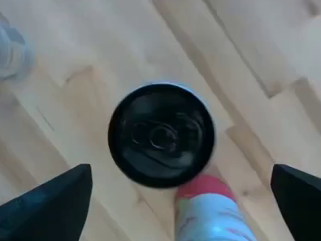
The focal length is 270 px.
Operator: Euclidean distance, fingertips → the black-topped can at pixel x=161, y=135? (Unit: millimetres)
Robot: It measures 34 millimetres.
